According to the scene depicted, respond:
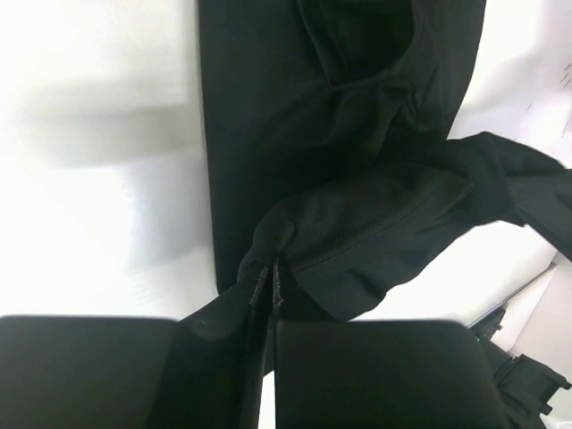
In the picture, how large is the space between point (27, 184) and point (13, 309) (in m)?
0.064

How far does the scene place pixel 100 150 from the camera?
0.492ft

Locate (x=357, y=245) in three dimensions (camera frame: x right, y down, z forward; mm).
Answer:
(41, 16, 203)

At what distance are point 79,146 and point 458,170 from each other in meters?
0.202

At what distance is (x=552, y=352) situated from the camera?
2.601ft

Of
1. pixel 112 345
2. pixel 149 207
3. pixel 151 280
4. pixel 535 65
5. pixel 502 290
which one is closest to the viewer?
pixel 112 345

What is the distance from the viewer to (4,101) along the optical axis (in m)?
0.125

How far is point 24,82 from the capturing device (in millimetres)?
126

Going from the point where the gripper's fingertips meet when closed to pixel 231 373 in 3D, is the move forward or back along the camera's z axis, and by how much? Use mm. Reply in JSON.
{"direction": "back", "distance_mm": 90}

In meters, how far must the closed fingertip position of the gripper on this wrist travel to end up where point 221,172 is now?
0.057

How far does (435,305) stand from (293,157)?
1.161 ft

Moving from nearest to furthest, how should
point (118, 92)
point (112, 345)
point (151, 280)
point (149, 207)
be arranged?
1. point (112, 345)
2. point (118, 92)
3. point (149, 207)
4. point (151, 280)

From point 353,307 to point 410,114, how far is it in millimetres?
137

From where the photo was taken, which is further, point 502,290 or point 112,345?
point 502,290

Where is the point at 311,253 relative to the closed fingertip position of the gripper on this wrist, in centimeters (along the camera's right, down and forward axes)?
(2.0, 0.3, 4.0)

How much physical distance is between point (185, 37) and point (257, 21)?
0.107ft

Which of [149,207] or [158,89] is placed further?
[149,207]

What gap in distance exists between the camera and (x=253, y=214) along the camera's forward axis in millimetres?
202

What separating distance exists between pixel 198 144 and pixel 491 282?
536mm

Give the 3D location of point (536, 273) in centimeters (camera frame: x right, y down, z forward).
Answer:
(48.9, 10.8, 67.7)

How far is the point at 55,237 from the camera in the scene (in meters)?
0.157

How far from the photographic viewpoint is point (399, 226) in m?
0.208

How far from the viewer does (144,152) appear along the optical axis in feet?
0.527

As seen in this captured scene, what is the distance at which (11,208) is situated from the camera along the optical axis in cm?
14.2

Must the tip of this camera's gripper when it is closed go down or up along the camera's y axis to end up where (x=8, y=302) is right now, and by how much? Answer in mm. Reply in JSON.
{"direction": "down", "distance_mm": 22}

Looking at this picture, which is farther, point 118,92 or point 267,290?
point 118,92

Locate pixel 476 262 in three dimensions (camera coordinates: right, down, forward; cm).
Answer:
(25.5, 5.9, 46.6)
